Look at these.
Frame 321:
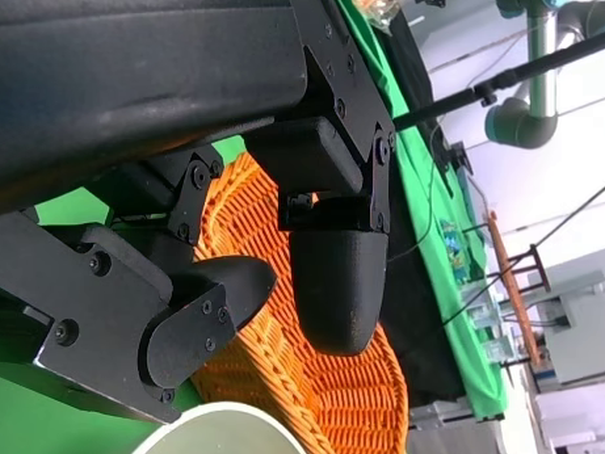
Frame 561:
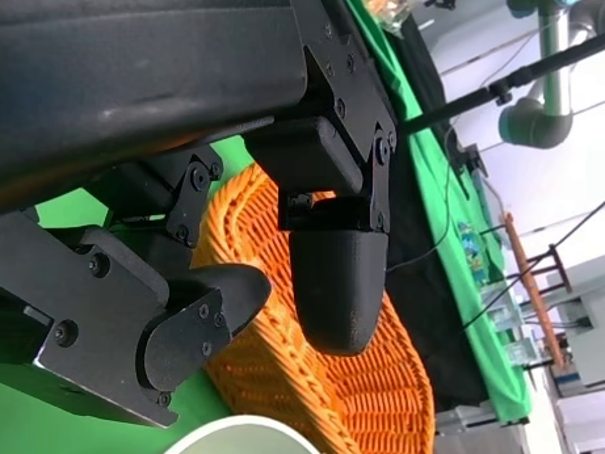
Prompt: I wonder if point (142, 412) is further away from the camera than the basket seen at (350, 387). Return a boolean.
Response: false

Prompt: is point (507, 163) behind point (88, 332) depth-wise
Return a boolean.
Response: true

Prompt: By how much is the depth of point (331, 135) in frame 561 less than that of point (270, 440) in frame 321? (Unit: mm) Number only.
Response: 145

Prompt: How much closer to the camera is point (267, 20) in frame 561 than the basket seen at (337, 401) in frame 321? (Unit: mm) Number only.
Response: 411

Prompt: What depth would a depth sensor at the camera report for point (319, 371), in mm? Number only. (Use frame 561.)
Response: 470

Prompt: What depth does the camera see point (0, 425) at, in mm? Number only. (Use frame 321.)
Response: 239

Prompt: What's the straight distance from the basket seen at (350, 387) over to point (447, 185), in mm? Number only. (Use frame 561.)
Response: 623

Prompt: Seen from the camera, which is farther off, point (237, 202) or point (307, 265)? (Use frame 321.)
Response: point (237, 202)

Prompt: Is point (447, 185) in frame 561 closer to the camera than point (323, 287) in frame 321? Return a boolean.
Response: false

